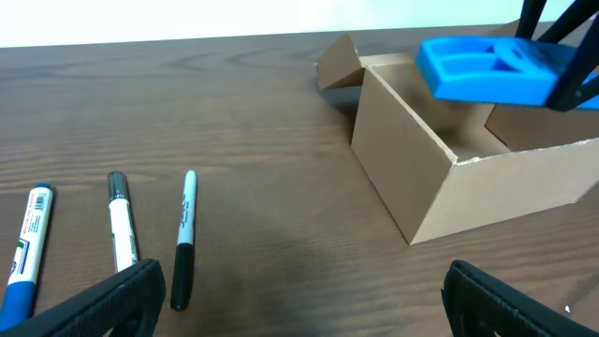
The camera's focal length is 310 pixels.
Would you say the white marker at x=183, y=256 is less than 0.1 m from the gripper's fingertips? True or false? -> False
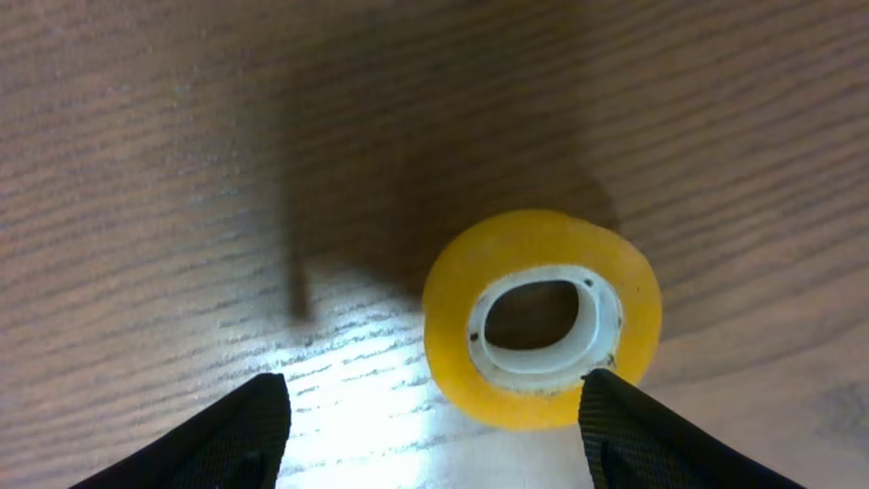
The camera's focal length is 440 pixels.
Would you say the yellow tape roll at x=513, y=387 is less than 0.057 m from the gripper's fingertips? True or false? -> True
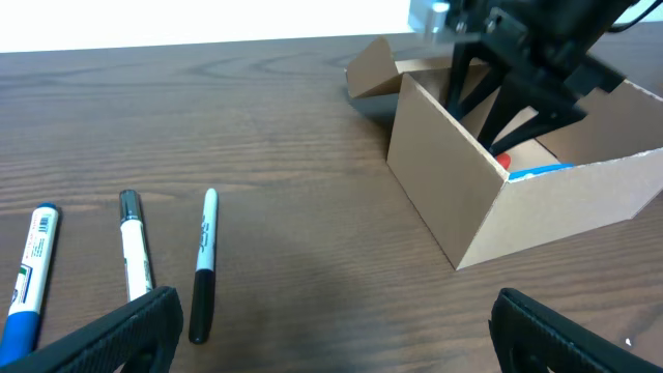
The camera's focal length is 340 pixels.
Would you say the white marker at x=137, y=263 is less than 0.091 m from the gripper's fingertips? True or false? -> False
